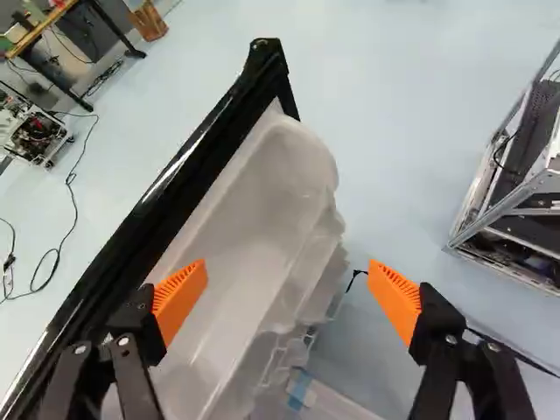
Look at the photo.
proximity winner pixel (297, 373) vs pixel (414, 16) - pixel (297, 373)
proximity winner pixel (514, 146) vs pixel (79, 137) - pixel (514, 146)
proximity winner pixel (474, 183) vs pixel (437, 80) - pixel (474, 183)
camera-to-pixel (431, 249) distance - 31.5 inches
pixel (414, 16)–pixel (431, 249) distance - 63.1 inches
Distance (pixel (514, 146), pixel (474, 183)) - 10.5 inches
